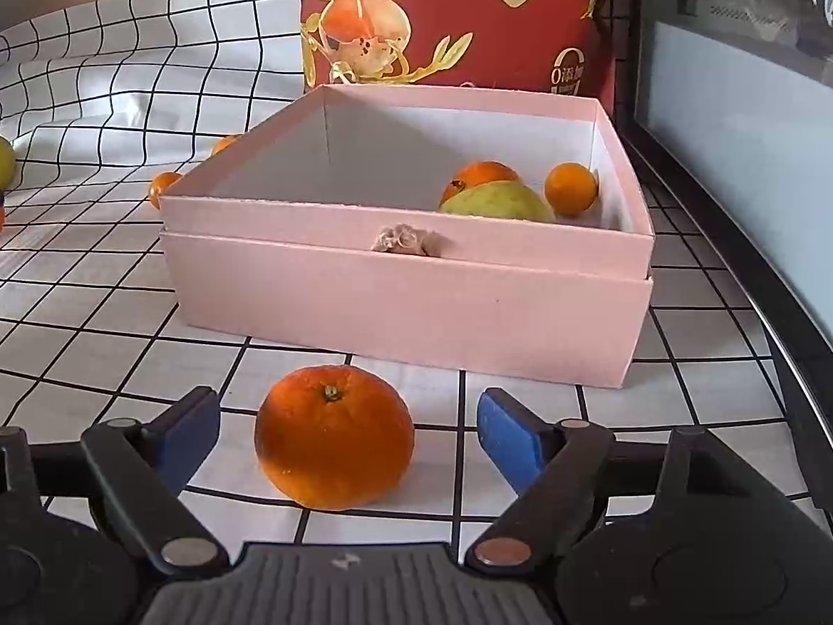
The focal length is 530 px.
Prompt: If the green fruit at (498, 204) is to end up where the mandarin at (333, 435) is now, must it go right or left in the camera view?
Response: left

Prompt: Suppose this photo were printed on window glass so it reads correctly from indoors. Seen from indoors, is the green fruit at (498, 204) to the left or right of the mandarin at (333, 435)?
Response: right

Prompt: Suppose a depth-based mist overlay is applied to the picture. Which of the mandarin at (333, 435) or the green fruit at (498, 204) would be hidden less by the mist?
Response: the mandarin

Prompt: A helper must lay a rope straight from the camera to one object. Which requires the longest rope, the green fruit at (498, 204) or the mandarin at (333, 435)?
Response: the green fruit

